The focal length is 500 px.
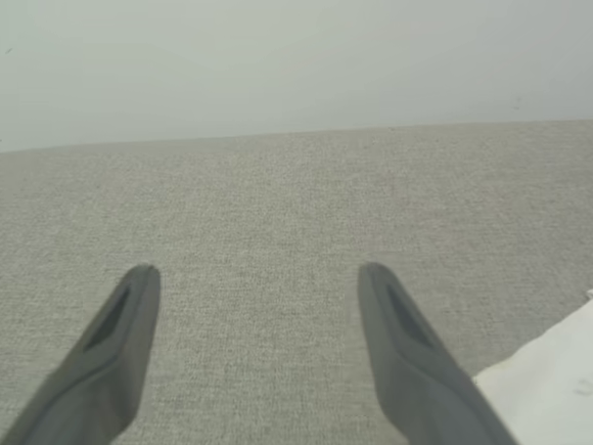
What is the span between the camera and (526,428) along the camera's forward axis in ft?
0.542

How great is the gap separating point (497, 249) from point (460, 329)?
0.063 metres

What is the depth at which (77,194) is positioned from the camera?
34.1cm

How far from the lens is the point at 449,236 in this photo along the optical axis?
26.5cm

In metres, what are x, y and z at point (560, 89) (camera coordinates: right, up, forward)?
(0.301, 0.152, 0.586)

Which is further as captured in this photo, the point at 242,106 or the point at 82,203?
the point at 242,106

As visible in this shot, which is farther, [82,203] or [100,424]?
[82,203]

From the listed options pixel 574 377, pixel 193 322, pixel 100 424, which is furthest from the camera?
pixel 193 322

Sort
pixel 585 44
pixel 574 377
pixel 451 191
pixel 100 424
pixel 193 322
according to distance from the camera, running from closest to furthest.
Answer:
pixel 100 424 → pixel 574 377 → pixel 193 322 → pixel 451 191 → pixel 585 44

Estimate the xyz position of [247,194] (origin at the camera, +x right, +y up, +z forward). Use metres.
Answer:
(-0.032, 0.017, 0.321)

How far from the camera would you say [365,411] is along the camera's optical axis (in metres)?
0.182

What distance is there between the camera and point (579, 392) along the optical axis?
17.3 centimetres

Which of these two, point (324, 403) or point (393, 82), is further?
point (393, 82)

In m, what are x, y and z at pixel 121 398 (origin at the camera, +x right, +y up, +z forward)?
(-0.029, -0.029, 0.079)

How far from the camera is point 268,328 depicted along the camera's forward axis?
218 mm

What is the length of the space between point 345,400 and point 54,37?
0.553 meters

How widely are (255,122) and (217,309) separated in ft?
1.366

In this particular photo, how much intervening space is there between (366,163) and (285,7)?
10.73 inches

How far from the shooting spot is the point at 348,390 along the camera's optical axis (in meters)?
0.190

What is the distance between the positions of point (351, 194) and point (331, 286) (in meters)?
0.088

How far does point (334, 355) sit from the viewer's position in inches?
8.01

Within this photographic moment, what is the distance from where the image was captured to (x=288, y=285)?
0.240 metres

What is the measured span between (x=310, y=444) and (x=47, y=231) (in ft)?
0.707
